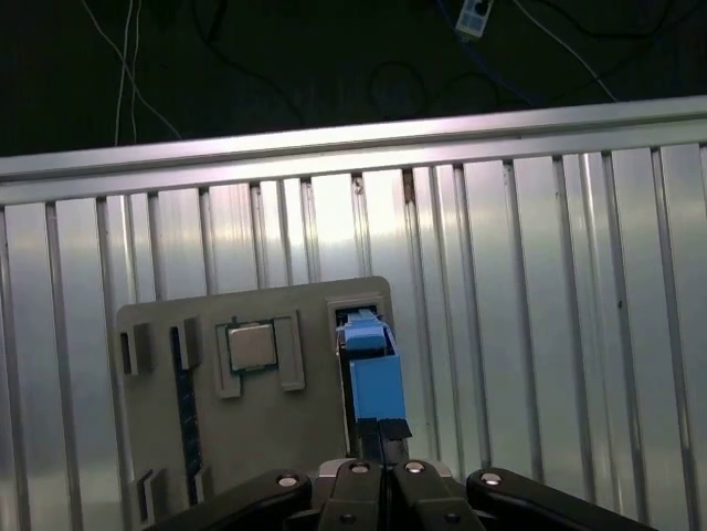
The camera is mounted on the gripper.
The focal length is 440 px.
If you measured from the camera, would point (222,51) or point (531,509) be closer? Point (531,509)
Find the depth of point (473,278). I need it in cm. Roughly is fine. 34 centimetres
what's the real distance point (178,64) to point (222,51)
I need it in cm. Roughly is fine. 12 centimetres
Please report the distance between the lens and point (257,90). I need it in cm. Roughly is fine. 117 centimetres
